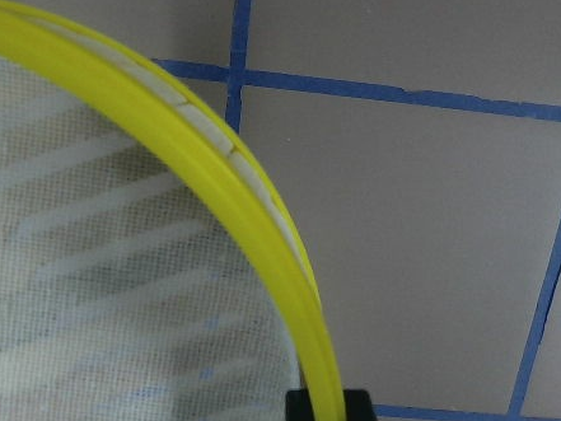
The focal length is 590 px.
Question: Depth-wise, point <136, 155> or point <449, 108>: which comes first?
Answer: point <136, 155>

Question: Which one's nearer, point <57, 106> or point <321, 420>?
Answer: point <321, 420>

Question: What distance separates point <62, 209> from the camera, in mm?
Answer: 184

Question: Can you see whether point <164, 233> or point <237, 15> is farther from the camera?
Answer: point <237, 15>

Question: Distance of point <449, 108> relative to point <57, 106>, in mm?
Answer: 277

